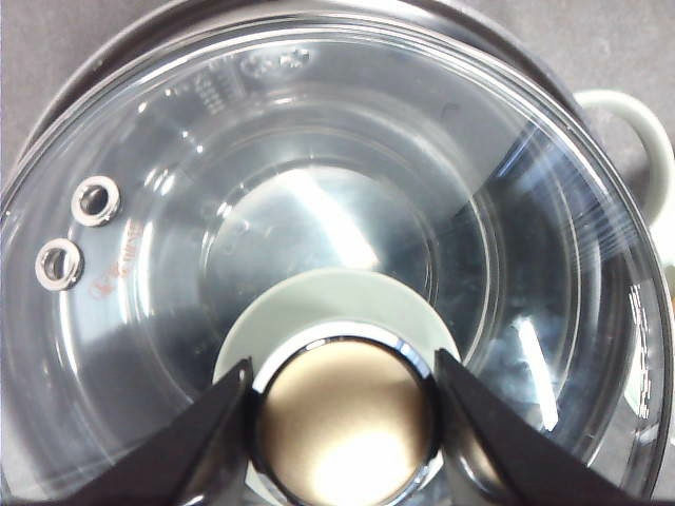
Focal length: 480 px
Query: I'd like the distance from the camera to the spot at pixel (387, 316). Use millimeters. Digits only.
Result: 128
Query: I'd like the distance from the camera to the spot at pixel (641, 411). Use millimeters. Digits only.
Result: 173
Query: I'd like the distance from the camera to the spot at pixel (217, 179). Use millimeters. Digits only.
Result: 235
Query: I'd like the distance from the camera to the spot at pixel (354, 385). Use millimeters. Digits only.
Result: 109
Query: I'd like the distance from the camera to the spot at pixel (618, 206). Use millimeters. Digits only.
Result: 180
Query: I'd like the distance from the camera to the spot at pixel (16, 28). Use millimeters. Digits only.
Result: 290
